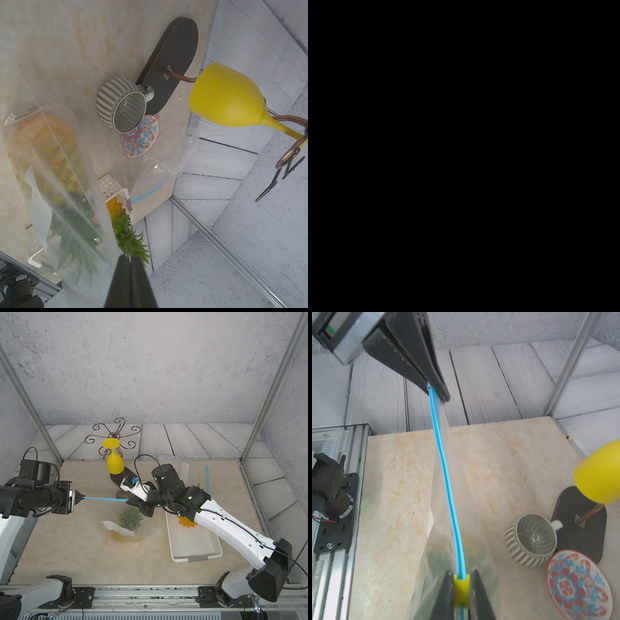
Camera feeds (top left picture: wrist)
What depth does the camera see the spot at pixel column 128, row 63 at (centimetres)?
37.9

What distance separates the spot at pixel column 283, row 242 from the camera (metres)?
0.664

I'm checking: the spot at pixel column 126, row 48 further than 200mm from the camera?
yes

